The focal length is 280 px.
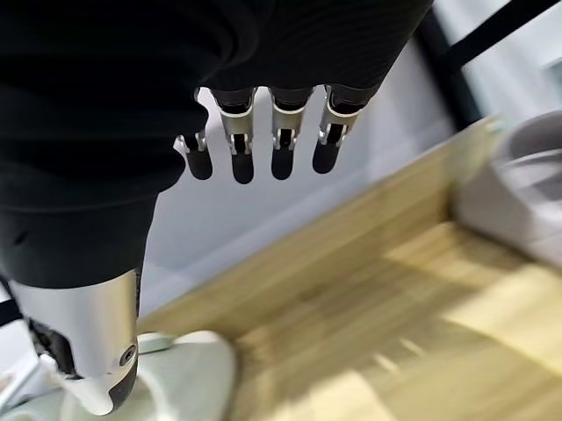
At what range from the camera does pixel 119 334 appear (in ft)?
0.263

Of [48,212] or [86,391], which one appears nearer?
[48,212]

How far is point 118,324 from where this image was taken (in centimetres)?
7.8

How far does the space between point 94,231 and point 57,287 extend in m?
0.018

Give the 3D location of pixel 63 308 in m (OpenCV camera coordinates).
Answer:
(-0.050, 0.021, 0.069)

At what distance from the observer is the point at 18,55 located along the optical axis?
39 mm

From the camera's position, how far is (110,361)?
8.2 cm

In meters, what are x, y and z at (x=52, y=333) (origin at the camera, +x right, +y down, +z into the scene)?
(-0.056, 0.029, 0.072)

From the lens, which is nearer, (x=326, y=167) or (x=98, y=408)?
(x=98, y=408)

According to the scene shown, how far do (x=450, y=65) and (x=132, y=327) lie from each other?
49.6 centimetres

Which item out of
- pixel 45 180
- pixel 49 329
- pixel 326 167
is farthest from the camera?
pixel 326 167

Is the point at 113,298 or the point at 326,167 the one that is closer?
the point at 113,298

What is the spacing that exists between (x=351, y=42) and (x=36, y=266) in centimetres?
8.9

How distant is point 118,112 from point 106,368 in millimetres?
74

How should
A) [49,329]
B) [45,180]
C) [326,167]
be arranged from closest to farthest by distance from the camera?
[45,180] → [49,329] → [326,167]

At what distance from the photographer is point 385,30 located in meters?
0.065

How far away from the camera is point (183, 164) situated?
0.216 feet

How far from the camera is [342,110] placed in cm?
12.6

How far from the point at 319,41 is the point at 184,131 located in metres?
0.038

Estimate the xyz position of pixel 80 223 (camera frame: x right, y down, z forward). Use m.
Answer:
(-0.039, 0.000, 0.059)

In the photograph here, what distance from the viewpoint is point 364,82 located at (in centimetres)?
8.4

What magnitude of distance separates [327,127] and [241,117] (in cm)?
4.5

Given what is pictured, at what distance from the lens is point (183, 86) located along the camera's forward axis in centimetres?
5.3
